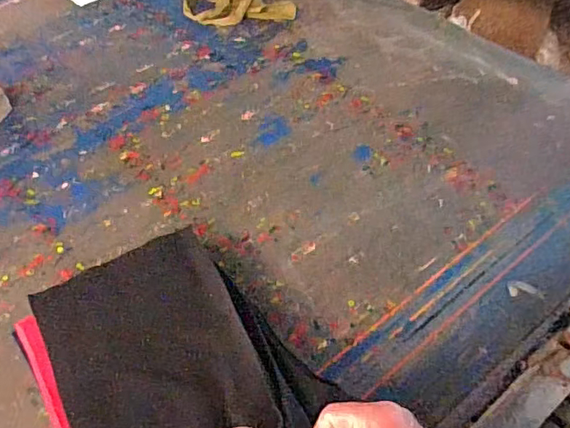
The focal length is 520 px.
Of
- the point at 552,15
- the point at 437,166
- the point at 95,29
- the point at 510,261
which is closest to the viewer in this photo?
the point at 510,261

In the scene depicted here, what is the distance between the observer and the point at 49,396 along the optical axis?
19.43 inches

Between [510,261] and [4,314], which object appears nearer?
[4,314]

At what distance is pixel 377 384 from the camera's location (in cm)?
53.6

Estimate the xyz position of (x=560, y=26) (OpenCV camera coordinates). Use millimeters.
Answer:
(1022, -701, 2030)

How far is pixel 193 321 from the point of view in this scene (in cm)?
53.7

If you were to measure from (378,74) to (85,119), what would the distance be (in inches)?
19.05

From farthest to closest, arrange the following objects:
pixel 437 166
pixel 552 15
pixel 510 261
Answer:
pixel 552 15 → pixel 437 166 → pixel 510 261

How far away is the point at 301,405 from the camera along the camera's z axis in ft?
1.495

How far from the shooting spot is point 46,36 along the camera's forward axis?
0.945m

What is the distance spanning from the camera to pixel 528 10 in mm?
2038

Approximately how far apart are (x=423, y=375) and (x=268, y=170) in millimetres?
334

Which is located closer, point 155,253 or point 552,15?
point 155,253

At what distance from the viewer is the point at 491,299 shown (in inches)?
23.94

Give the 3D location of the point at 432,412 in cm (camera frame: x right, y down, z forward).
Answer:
(14.7, 19.9, 54.0)

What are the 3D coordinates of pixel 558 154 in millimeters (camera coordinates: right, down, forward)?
(377, -82, 755)

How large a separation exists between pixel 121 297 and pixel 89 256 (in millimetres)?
118

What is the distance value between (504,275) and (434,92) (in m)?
0.338

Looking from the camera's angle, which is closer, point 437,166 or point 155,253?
point 155,253

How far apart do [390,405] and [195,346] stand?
210 mm

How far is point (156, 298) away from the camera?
550 mm

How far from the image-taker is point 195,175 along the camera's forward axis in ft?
2.371

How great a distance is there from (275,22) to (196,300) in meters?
0.621
